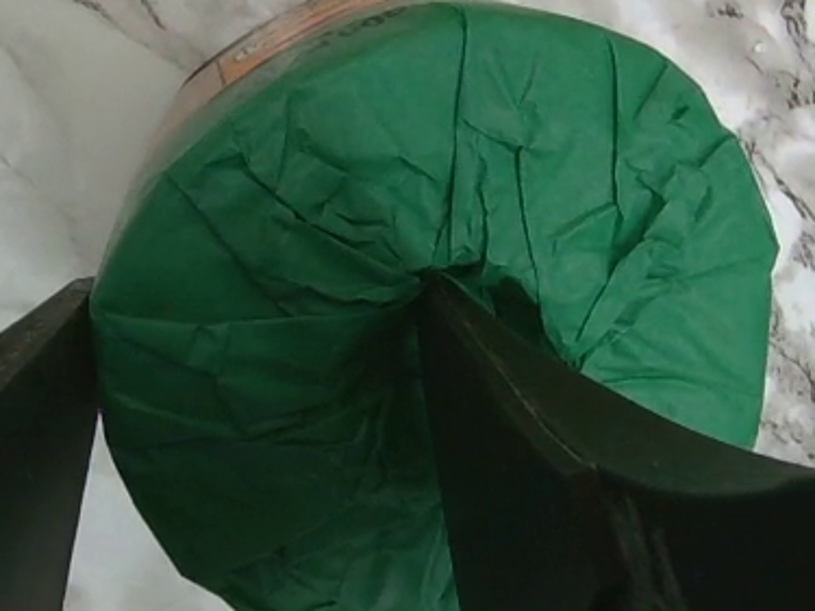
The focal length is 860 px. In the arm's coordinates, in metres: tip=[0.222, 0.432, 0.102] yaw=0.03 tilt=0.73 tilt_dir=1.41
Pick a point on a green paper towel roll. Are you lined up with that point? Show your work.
Green paper towel roll: at (464, 246)
Spot straight below the gripper: (260, 299)
Gap right in the image ≈ 0.028 m
Gap up in the image ≈ 0.014 m
Image right, in the arm's axes = (cos(yaw), sin(yaw)) = (cos(0.03), sin(0.03)) = (1.000, 0.030)
Image up, in the arm's axes = (-sin(yaw), cos(yaw)) = (-0.030, 1.000)
Move = gap right * image right + gap up * image up = 0.028 * (1.000, 0.030) + 0.014 * (-0.030, 1.000) = (0.028, 0.015) m
Target = tip + move = (0.222, 0.432) + (0.028, 0.015) = (0.250, 0.447) m
Distance to move = sqrt(0.028^2 + 0.015^2) = 0.032 m
Lined up (within 0.02 m)? 0.032 >= 0.02, so no
